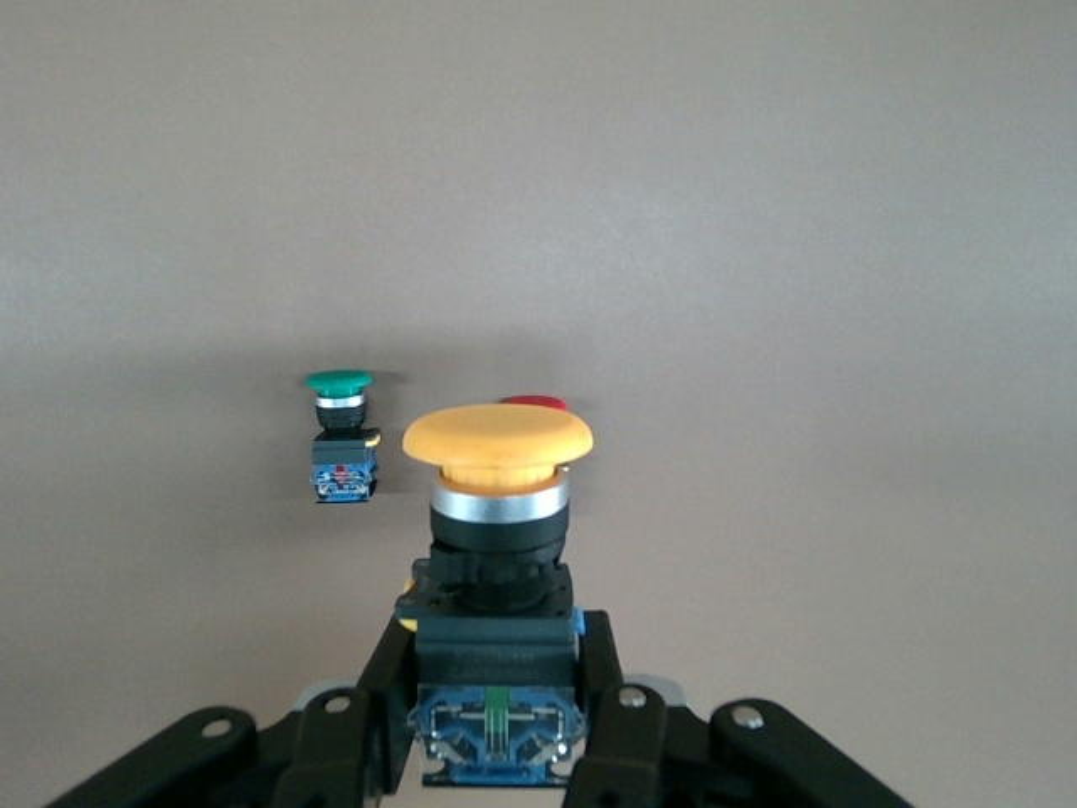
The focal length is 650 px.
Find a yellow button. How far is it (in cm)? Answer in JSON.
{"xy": [488, 446], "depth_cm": 13.4}
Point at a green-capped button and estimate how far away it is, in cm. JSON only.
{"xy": [330, 382], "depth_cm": 38.7}
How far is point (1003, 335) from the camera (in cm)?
43.4
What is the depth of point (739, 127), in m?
0.401
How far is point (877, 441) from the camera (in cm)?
44.1
